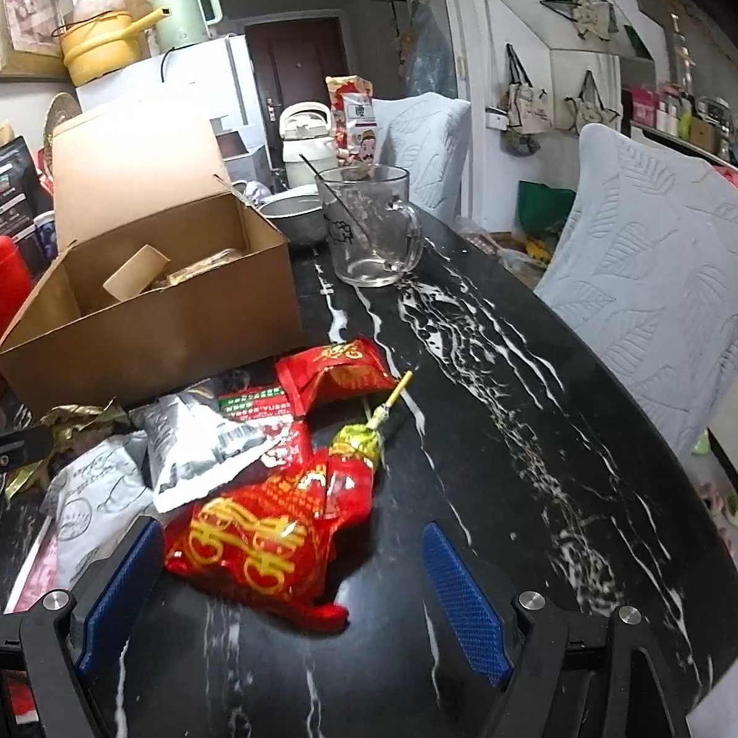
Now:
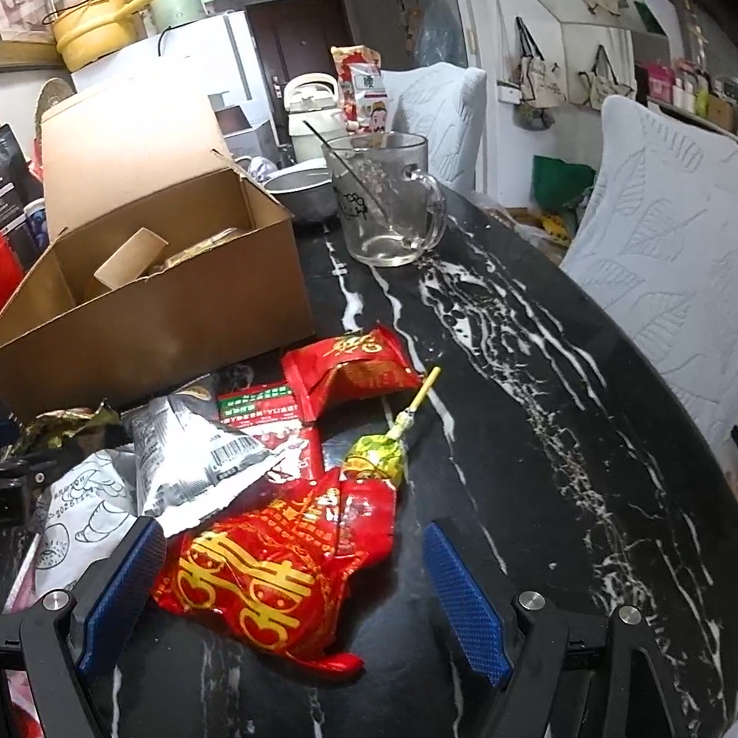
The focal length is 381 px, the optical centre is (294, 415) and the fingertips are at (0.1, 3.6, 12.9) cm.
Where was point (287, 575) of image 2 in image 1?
[284, 528]
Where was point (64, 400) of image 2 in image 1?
[76, 396]
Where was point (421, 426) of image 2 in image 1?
[396, 421]
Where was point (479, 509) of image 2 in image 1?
[447, 489]
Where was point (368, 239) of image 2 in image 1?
[353, 262]
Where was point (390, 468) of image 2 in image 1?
[368, 450]
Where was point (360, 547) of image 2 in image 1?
[344, 509]
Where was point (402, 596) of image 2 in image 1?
[382, 560]
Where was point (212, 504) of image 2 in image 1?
[218, 479]
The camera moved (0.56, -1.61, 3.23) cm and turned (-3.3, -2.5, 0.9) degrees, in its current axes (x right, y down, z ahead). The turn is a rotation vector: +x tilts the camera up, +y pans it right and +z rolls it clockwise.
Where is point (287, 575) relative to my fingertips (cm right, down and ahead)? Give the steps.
Same point in image 1: (284, 528)
Lens distortion: too large to triangulate
Depth by eye ~ 11.8 cm
Right of the camera ~ -0.2 cm
Down from the camera ~ 5.3 cm
From the fingertips = (right, down, depth) - fingertips = (-0.2, 5.3, 11.8) - (0.1, 3.6, 12.9) = (-0.3, 1.7, -1.1) cm
Would the fingertips close on that exact spot? maybe
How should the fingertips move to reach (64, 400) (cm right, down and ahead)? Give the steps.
Same point in image 1: (76, 396)
Lens distortion: too large to triangulate
Depth by eye ~ 23.5 cm
Right of the camera ~ -16.3 cm
Down from the camera ~ -1.1 cm
From the fingertips = (right, down, depth) - fingertips = (-16.3, -1.1, 23.5) - (0.1, 3.6, 12.9) = (-16.4, -4.7, 10.6) cm
Would the fingertips close on that exact spot? no
